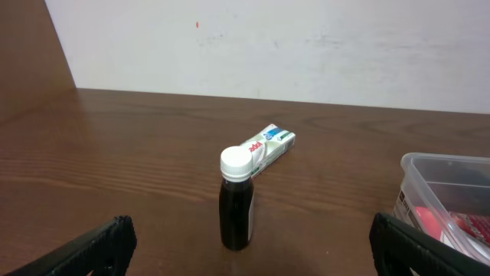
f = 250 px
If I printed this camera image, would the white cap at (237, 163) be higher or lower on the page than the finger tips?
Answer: The white cap at (237, 163) is higher in the camera image.
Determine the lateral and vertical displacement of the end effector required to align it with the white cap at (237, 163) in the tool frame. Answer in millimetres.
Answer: Go 7 millimetres left and 48 millimetres down.
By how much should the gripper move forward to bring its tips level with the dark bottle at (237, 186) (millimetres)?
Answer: 119 millimetres forward.
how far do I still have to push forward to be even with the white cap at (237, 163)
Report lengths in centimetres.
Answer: Around 12.2 centimetres forward.
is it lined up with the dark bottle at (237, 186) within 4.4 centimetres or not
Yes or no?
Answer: no
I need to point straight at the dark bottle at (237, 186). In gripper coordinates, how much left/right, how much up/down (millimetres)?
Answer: You'd move 8 millimetres left and 71 millimetres down.
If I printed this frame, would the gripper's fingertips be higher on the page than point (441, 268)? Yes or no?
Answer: Yes.
